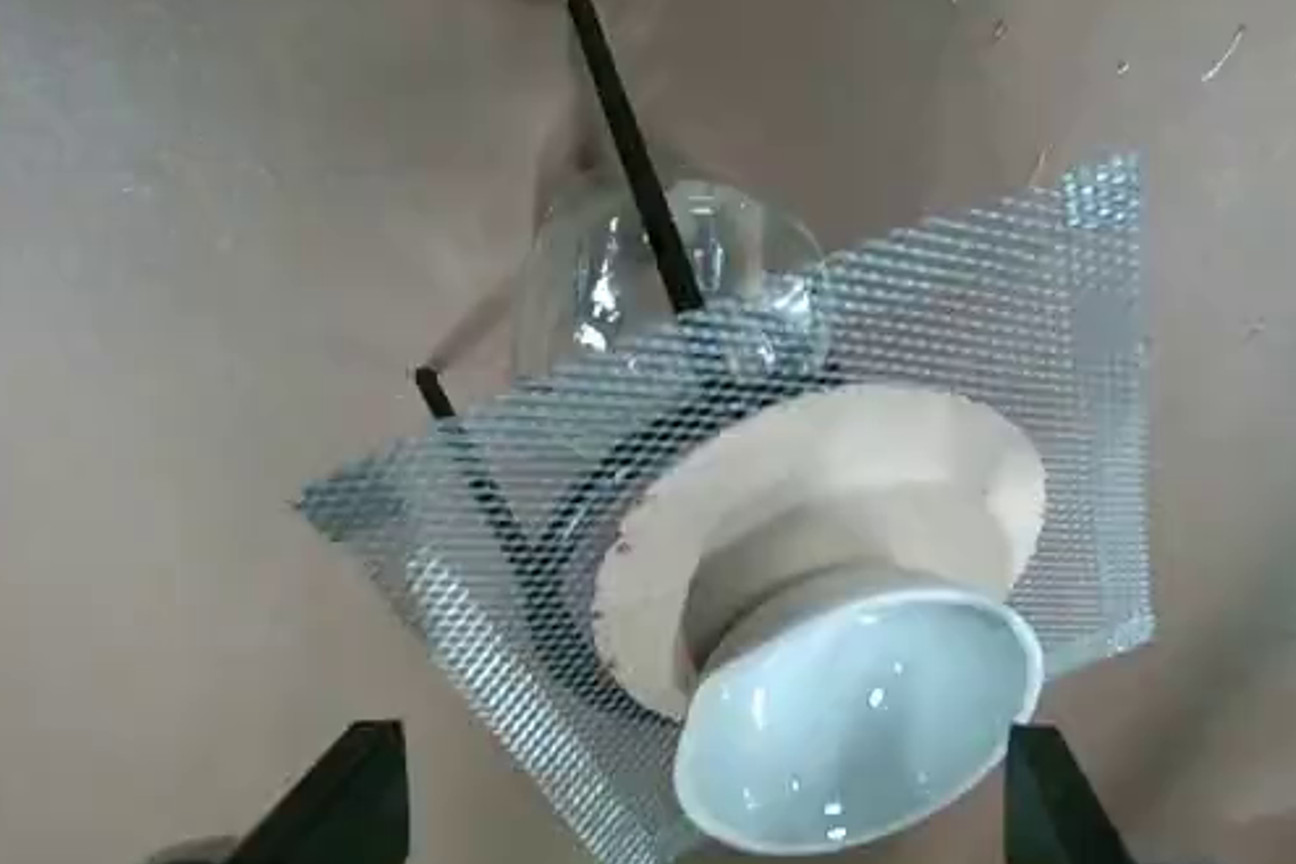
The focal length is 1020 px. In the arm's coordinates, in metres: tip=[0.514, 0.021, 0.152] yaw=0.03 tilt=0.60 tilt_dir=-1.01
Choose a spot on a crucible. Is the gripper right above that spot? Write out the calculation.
Crucible: at (841, 723)
Where the gripper would land: (706, 720)
Error right in the picture ≈ 0.023 m
Error up in the picture ≈ -0.012 m
Picture right, in the arm's axes = (cos(yaw), sin(yaw)) = (cos(0.03), sin(0.03)) = (1.000, 0.030)
Picture up, in the arm's axes = (-sin(yaw), cos(yaw)) = (-0.030, 1.000)
Move = error right × picture right + error up × picture up = 0.023 × (1.000, 0.030) + (-0.012) × (-0.030, 1.000) = (0.023, -0.011) m
Goal = tip + move = (0.514, 0.021) + (0.023, -0.011) = (0.537, 0.010) m
Length of the move = √(0.023² + (-0.011)²) = 0.025 m
Lined up (within 0.02 m)? 0.025 ≥ 0.02, so no
